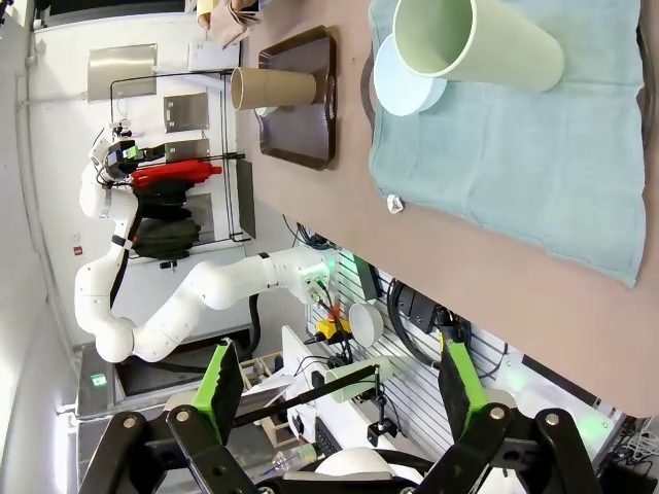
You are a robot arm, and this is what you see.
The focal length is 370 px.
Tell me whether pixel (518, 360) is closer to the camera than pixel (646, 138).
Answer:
no
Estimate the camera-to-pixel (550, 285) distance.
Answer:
The depth is 35.9 centimeters.
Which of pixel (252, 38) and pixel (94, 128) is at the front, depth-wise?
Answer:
The nearer one is pixel (252, 38).
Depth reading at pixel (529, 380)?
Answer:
Looks like 54.1 centimeters.
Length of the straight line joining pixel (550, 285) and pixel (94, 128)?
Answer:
That's roughly 411.7 centimeters.
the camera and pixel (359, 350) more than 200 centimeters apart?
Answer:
no
